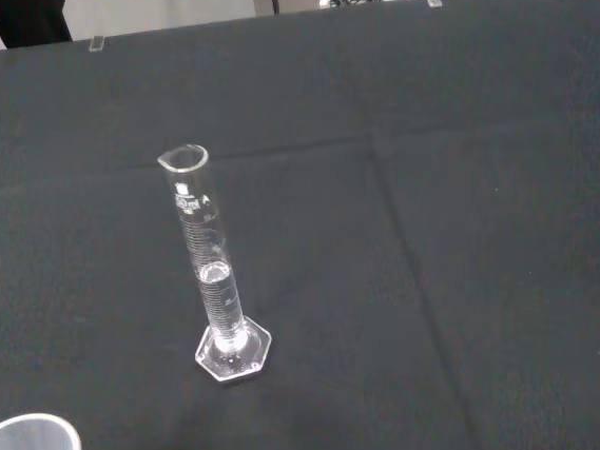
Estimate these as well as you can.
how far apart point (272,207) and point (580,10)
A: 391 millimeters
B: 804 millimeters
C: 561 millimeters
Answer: C
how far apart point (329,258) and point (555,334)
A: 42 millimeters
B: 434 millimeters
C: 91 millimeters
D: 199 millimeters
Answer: D
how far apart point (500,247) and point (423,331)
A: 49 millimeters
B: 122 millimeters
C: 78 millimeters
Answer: B
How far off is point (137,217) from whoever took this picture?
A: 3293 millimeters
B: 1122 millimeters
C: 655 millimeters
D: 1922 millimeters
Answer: C
